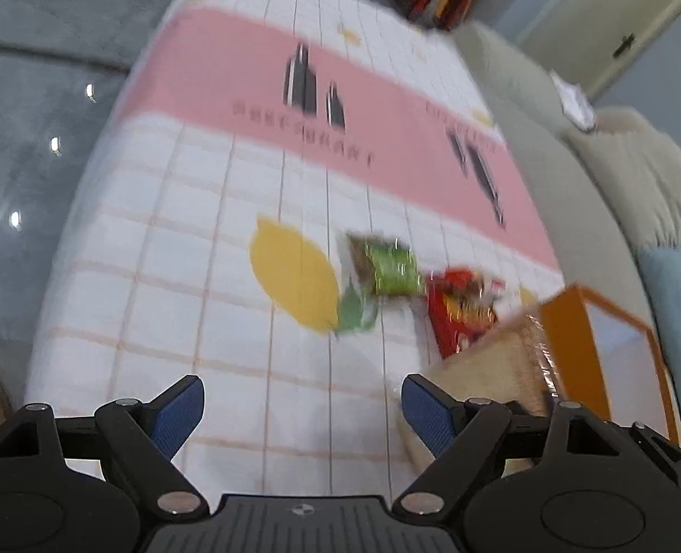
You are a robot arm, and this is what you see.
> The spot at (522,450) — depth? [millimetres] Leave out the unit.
91
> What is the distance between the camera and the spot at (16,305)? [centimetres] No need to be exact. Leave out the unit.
51
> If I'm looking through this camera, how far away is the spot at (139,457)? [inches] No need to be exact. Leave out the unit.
3
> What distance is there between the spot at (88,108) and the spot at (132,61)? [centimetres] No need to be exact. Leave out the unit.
24
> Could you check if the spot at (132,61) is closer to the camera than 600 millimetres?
no
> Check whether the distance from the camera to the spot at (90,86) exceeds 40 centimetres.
yes
